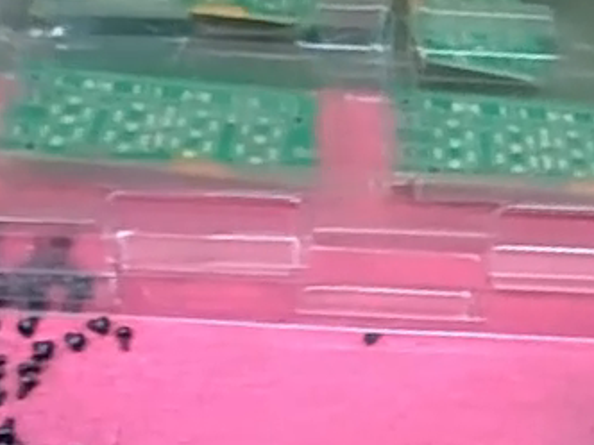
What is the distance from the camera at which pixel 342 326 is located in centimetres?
29.1

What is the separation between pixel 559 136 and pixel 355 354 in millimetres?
99

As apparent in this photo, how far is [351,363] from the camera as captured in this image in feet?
0.930

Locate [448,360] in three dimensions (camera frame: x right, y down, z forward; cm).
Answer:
(4.2, 3.8, 28.4)

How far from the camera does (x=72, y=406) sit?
27.5 centimetres

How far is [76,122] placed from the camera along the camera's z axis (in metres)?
0.313

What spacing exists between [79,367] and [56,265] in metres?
0.033

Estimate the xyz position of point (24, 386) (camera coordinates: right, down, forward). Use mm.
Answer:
(-72, 44, 277)

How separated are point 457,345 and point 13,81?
0.156 m

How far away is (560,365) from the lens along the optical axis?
0.283 m

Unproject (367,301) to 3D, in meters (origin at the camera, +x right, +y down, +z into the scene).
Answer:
(0.020, 0.022, 0.293)

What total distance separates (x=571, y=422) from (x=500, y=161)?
0.081 metres

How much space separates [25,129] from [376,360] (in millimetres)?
122

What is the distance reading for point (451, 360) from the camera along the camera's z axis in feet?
0.933

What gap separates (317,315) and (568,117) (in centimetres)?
11.0

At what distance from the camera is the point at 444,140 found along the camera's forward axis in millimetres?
315

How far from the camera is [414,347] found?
11.35 inches

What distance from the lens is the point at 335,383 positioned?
0.280 meters
